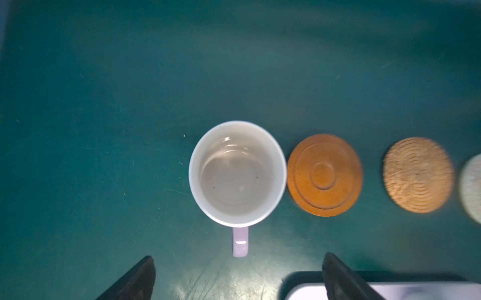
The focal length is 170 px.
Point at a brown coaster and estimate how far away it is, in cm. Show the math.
Pixel: (418, 172)
Edge pixels: (418, 137), (418, 212)
Size in pixels = 212 − 137 = 75 px
True size ≈ 10.6 cm
Depth = focal length × true size ÷ size in pixels = 170 × 10.6 ÷ 75 = 24.0 cm
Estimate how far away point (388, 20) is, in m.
0.273
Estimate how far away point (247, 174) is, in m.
0.233
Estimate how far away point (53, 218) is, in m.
0.222
